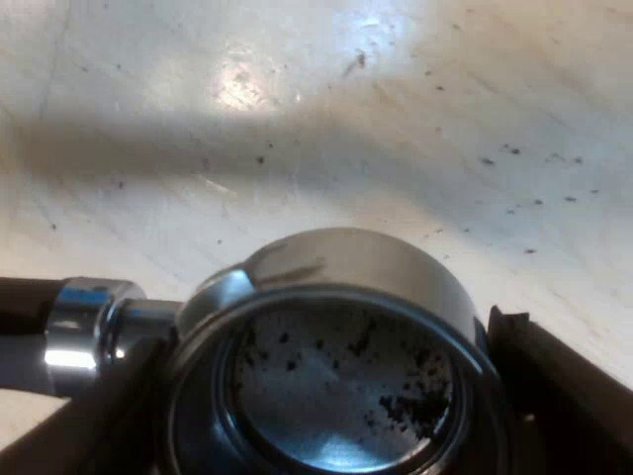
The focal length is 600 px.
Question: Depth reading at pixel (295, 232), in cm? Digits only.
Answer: 22

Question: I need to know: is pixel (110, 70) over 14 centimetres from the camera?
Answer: Yep.

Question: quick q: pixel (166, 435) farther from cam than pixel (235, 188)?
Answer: Nope.

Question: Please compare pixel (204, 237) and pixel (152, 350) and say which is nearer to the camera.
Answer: pixel (152, 350)

